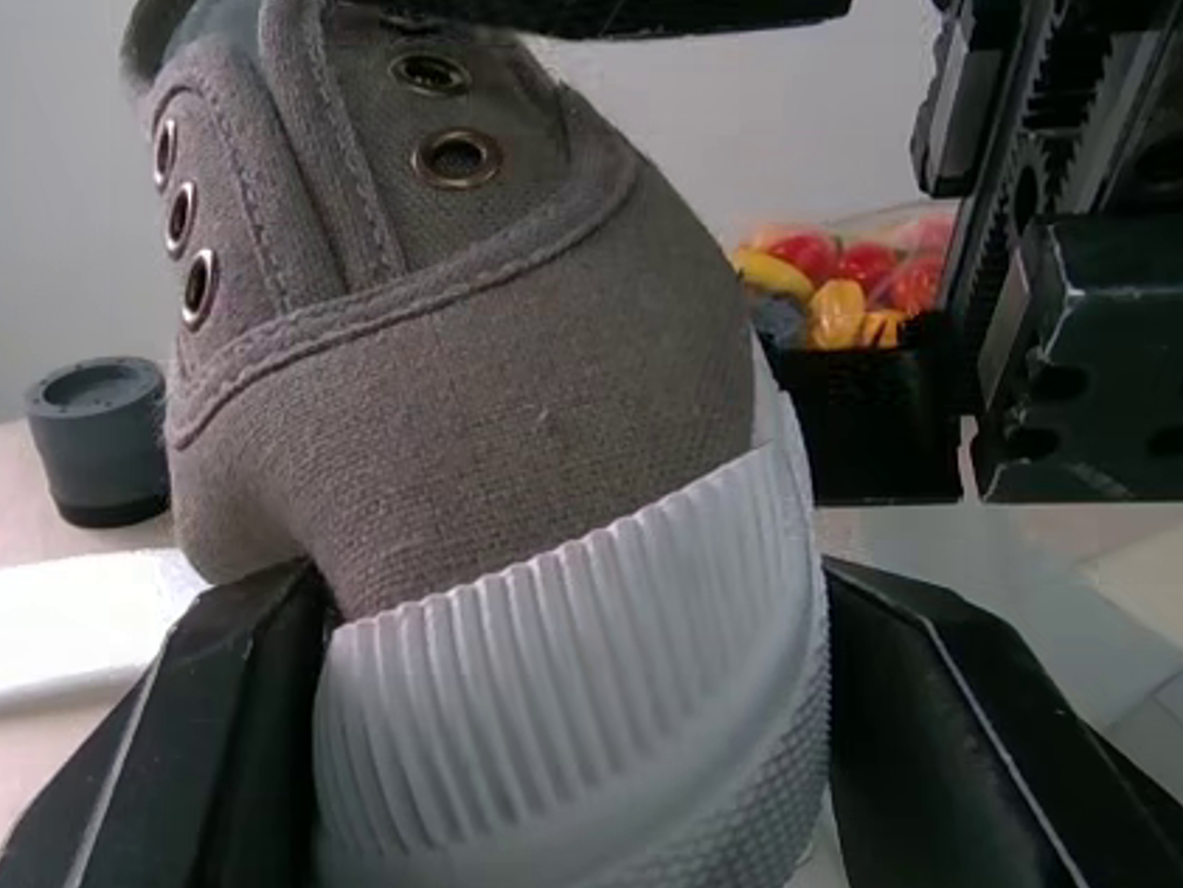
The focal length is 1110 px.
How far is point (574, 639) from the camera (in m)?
0.076
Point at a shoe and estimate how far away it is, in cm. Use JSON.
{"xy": [473, 383], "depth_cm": 8.6}
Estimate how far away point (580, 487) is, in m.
0.081
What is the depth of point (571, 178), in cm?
9.8
